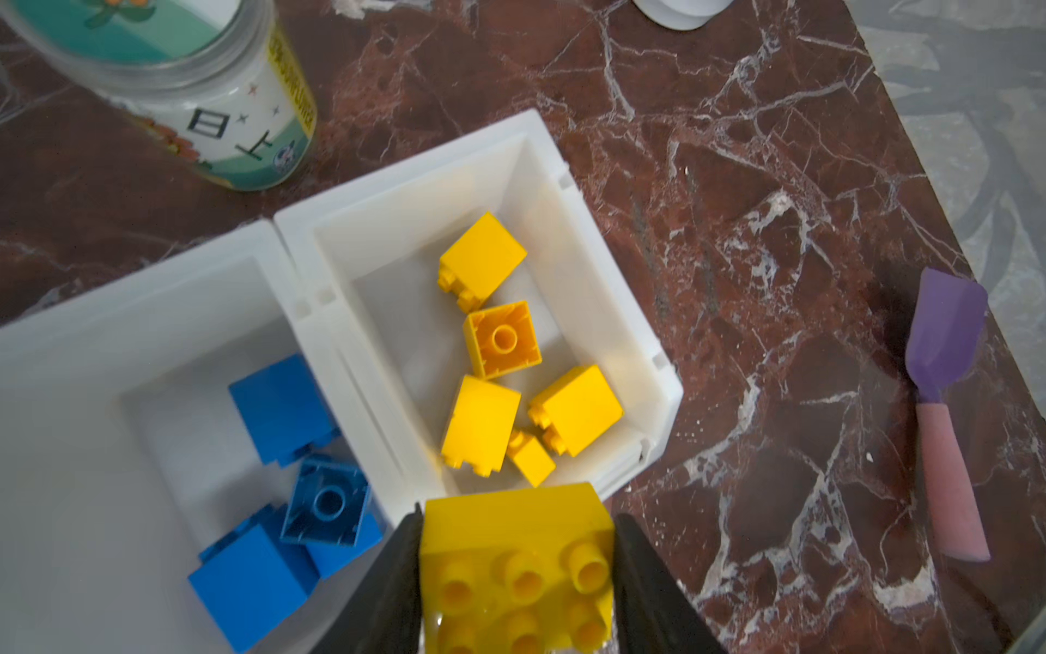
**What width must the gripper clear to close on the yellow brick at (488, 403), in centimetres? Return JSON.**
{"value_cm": 3.2}

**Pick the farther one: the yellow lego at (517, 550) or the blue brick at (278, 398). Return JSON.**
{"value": "blue brick"}

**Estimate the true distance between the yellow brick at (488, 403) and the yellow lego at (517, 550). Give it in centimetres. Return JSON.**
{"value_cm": 11.2}

